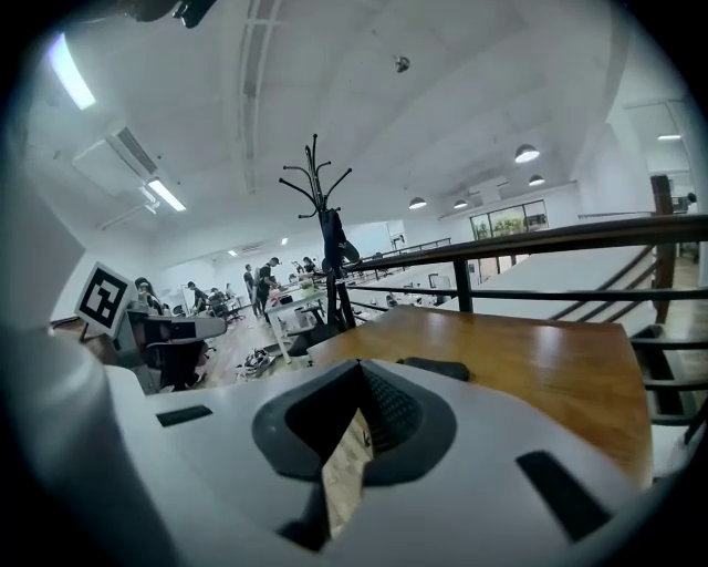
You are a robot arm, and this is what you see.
range to the surface at (x=397, y=312): 0.9 m
the surface at (x=256, y=184) or the surface at (x=310, y=337) farther away: the surface at (x=256, y=184)
depth reading for the surface at (x=372, y=168): 4.1 m
d(the surface at (x=271, y=369), the surface at (x=257, y=141)): 3.6 m
the surface at (x=257, y=141) range from camera: 2.1 m
the surface at (x=217, y=172) range from camera: 2.4 m
